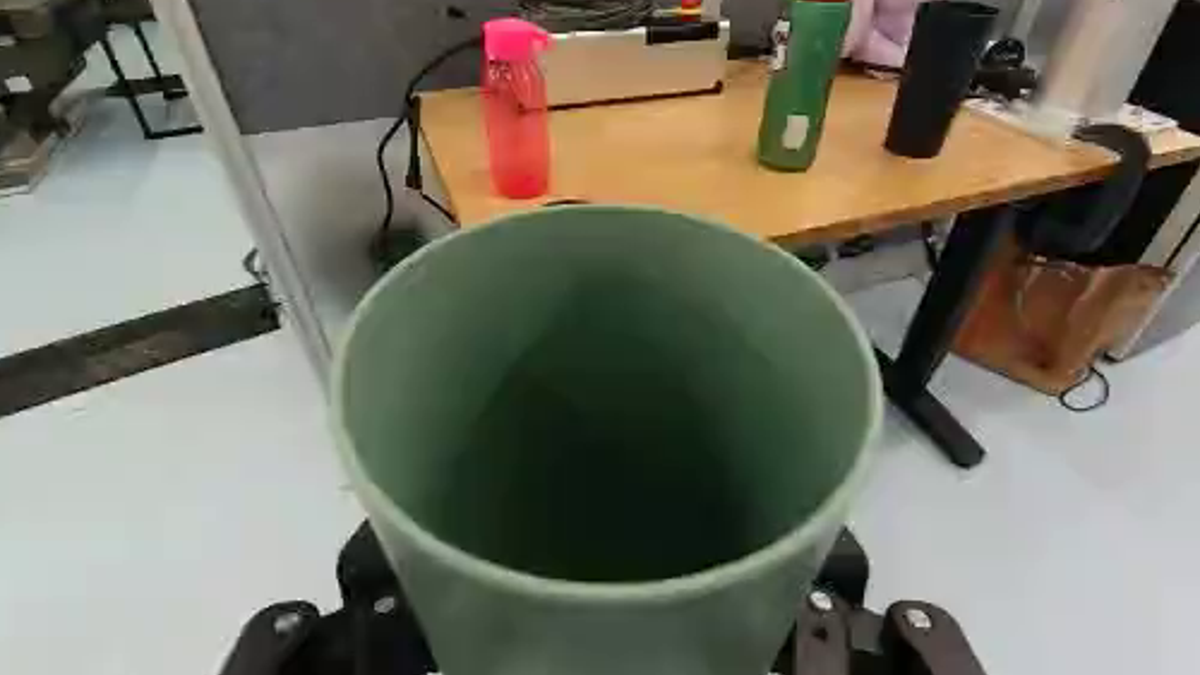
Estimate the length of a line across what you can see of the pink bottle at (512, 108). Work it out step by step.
Actual span ~ 6.8 cm
Edges: (481, 108), (546, 108)
Span in pixels = 546 - 481 = 65 px
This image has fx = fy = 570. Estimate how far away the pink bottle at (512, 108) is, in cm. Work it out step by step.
Depth = focal length * actual span / span in pixels = 570 * 6.8 / 65 = 59.6 cm
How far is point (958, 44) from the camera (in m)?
0.66
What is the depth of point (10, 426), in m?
1.32
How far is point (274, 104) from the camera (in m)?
0.92
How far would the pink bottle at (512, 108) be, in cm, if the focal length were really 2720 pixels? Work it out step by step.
Depth = focal length * actual span / span in pixels = 2720 * 6.8 / 65 = 284.6 cm
